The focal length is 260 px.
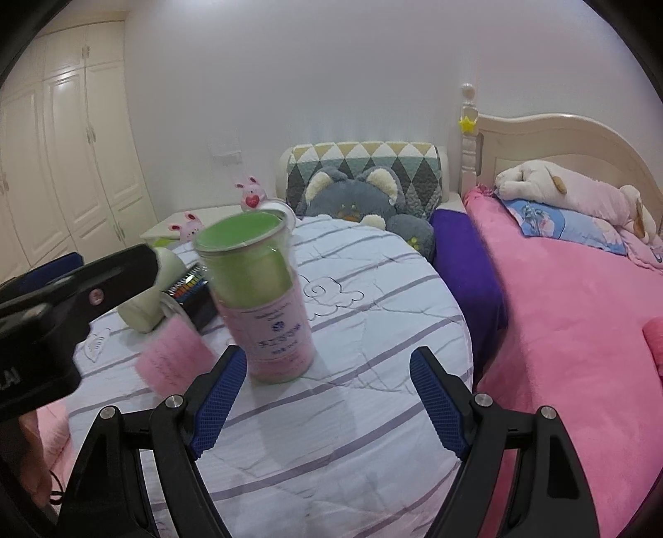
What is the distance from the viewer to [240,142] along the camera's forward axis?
1.210 metres

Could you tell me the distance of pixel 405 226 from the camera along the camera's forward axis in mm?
803

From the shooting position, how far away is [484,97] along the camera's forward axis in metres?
0.718

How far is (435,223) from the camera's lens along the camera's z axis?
30.59 inches

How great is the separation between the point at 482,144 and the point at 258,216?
112.1 centimetres

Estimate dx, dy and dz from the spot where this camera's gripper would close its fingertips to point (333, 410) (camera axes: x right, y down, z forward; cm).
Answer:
(0.3, 6.1, 4.9)

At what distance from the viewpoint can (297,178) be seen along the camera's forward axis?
103.7 centimetres

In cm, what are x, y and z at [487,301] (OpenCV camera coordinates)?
(33.8, 3.9, 46.7)

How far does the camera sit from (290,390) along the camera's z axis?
19.8cm

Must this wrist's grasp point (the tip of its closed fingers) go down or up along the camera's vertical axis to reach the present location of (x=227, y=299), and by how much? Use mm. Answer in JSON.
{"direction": "up", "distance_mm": 26}

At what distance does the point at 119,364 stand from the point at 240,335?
0.207m

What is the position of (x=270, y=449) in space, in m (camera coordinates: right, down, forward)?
(-0.042, 0.121, 0.155)

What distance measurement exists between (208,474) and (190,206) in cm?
186.9

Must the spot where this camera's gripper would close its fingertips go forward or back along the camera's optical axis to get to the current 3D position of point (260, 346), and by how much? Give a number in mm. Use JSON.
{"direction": "forward", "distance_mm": 47}

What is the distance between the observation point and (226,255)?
0.460ft

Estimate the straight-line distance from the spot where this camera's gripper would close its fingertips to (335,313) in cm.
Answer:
14.1

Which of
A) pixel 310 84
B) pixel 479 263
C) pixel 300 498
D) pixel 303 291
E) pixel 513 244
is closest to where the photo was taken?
pixel 300 498

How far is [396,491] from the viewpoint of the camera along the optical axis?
0.400 feet

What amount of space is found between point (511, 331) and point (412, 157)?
2.494 ft

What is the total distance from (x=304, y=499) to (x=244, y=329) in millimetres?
126

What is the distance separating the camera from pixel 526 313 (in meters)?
0.419

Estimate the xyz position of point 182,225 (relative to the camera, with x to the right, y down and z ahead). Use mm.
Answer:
(-435, -173, 661)

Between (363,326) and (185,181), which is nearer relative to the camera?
(363,326)

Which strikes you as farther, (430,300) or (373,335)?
(430,300)

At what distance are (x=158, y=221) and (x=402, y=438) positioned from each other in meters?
2.329

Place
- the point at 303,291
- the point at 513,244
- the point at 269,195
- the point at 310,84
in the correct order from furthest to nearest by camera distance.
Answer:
the point at 269,195, the point at 310,84, the point at 513,244, the point at 303,291

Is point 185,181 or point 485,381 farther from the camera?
point 185,181
